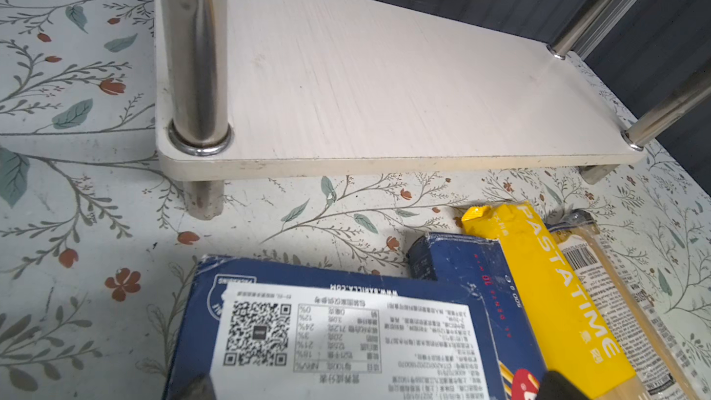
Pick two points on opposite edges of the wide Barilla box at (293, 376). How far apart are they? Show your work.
Actual span ≈ 13.6 cm
Edge pixels: (169, 376), (500, 376)
Span in the image = 500 − 169 = 331 px
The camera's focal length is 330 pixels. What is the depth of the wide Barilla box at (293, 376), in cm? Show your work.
Depth = focal length × actual span / span in the image = 330 × 13.6 / 331 = 13.6 cm
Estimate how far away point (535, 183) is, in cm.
38.8
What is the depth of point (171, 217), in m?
0.21
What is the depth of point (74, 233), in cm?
18.6
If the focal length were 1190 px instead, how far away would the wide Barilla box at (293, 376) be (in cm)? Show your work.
Depth = focal length × actual span / span in the image = 1190 × 13.6 / 331 = 48.9 cm
